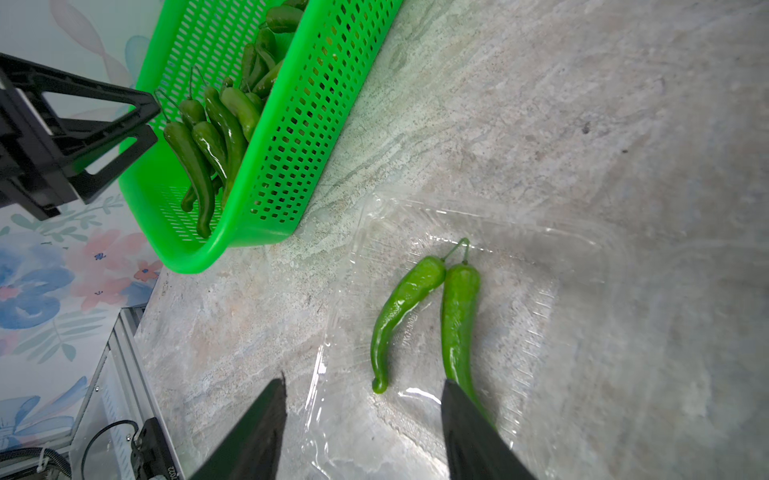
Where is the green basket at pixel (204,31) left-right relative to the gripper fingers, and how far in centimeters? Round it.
20 centimetres to the left
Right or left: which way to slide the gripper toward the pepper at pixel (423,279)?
right
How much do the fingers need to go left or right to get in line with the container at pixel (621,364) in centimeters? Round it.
13 centimetres to the right
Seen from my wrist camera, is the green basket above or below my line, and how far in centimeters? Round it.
15 centimetres up
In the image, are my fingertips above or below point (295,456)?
above
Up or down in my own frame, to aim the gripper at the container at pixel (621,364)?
down
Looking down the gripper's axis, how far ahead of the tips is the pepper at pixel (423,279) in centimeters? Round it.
~9 centimetres
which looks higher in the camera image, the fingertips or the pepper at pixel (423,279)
the pepper at pixel (423,279)
